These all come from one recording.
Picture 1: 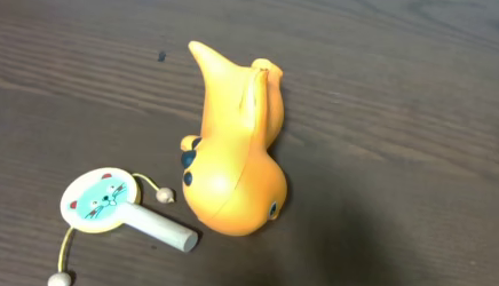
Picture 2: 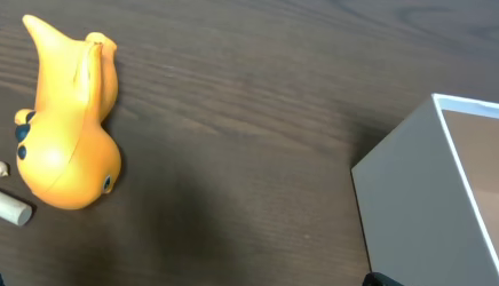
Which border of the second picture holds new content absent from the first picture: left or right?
right
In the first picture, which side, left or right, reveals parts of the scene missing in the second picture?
left
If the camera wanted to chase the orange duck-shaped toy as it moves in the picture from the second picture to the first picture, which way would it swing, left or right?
right
